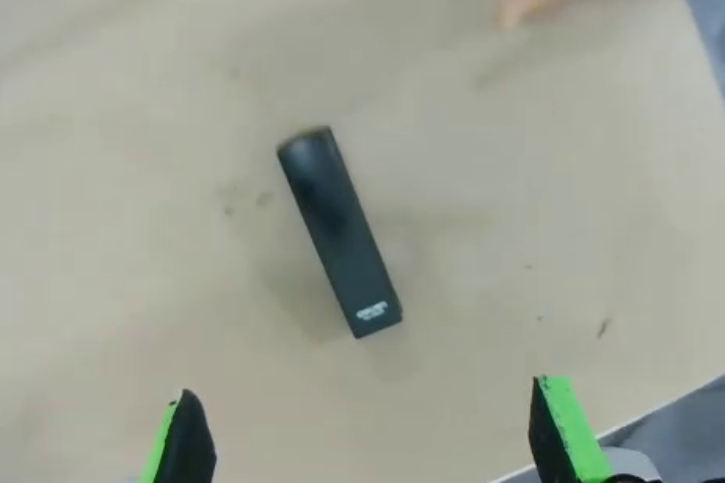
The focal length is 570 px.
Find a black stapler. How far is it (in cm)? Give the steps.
Pixel: (338, 231)
Opposite edges: (300, 134), (380, 329)
Span in pixels = √((380 - 300)² + (329 - 134)²) = 211 px
Actual span ≈ 10.9 cm
Depth = focal length · actual span / span in pixels = 570 · 10.9 / 211 = 29.4 cm
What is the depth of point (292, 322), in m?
0.329
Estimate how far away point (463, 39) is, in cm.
32.8
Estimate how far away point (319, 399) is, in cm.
33.6
